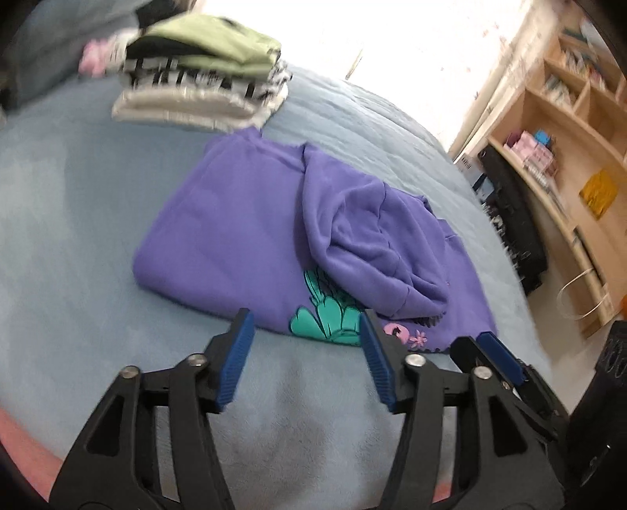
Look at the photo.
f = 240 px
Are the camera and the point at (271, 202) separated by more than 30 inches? No.
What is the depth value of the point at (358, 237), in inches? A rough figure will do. 11 inches.
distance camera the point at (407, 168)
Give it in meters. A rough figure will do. 0.64 meters.
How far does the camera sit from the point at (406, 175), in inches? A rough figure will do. 24 inches.
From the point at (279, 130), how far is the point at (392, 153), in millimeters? 375 millimeters.
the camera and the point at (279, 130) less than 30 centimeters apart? No.
